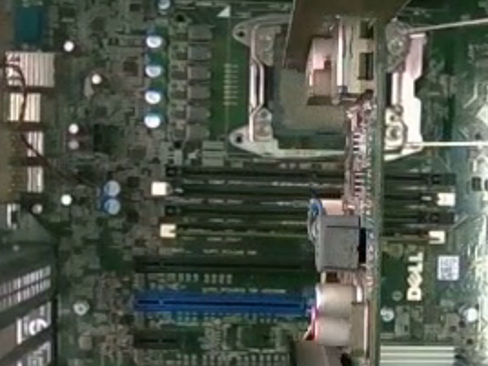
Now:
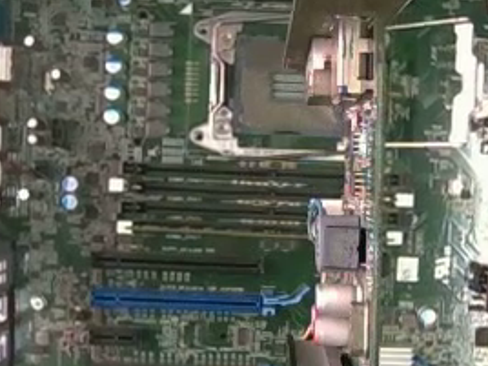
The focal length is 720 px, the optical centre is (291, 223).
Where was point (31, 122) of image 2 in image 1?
[72, 128]
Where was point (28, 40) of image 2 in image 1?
[67, 46]
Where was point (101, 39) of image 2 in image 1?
[139, 43]
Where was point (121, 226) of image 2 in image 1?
[164, 230]
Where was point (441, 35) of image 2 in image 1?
[478, 34]
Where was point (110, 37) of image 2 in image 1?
[149, 41]
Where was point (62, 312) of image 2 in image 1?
[105, 316]
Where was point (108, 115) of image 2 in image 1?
[148, 119]
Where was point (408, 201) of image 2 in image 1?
[450, 200]
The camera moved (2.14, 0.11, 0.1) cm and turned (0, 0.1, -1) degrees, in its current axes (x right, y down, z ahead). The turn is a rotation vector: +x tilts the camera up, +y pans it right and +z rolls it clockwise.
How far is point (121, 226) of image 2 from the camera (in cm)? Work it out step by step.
In image 1: (164, 230)
Lens distortion: small
Corrected for the turn = (164, 230) rotated by (0, -0.1, 1) degrees = (163, 228)
Disparity in x = 163 - 121 = 42 px
Pixels from centre = 163 - 291 = -128 px
Depth = (focal length * move right - pixels from centre * move ahead) / disparity = (720 * 2.14 - (-128) * 0.1) / 42 = (1540.8 - (-12.8)) / 42 = 1553.6 / 42 = 37.0 cm
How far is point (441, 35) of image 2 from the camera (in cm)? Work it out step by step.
In image 1: (478, 34)
Lens distortion: small
Corrected for the turn = (478, 34) rotated by (0, -0.1, 1) degrees = (480, 37)
Disparity in x = 480 - 441 = 39 px
Pixels from centre = 480 - 291 = 189 px
Depth = (focal length * move right - pixels from centre * move ahead) / disparity = (720 * 2.14 - 189 * 0.1) / 39 = (1540.8 - 18.9) / 39 = 1521.9 / 39 = 39.0 cm
